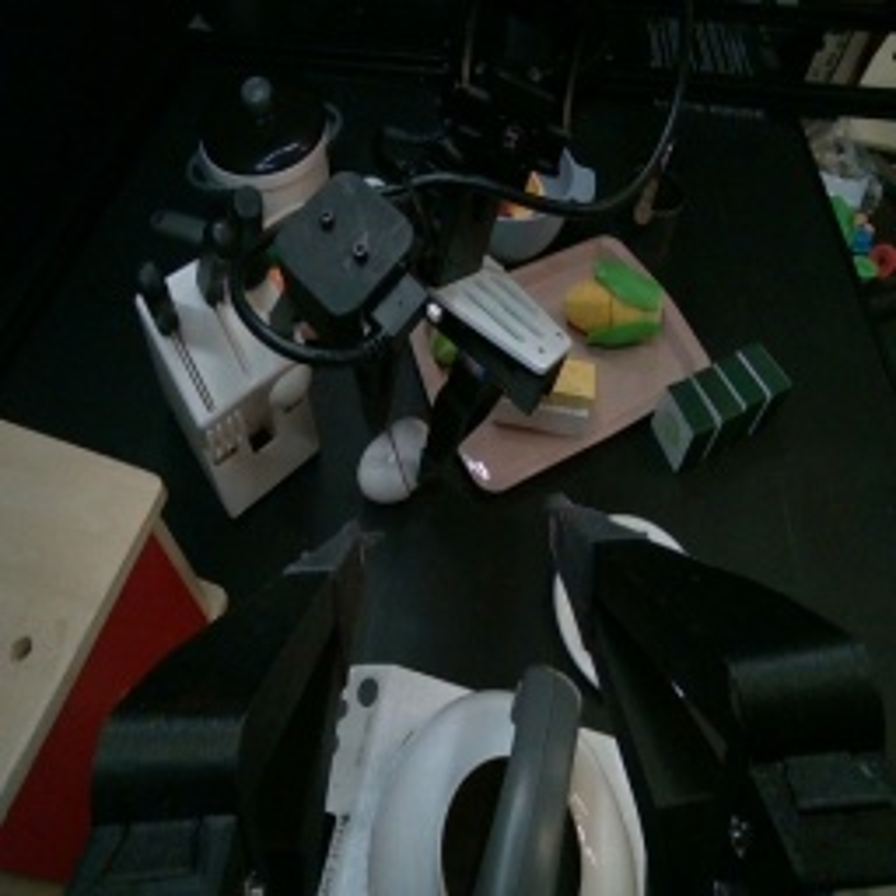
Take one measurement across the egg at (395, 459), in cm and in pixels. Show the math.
Real span ~ 3.7 cm
Edges: (364, 453), (419, 465)
Span in pixels = sqrt((419 - 364)**2 + (465 - 453)**2) = 56 px
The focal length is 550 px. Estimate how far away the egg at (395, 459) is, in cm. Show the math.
Depth = focal length * real span / span in pixels = 550 * 3.7 / 56 = 36.3 cm
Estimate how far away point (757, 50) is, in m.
0.781
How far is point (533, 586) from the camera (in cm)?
37.1
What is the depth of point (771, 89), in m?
0.689
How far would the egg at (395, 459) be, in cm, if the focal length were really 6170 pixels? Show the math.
Depth = focal length * real span / span in pixels = 6170 * 3.7 / 56 = 407.7 cm
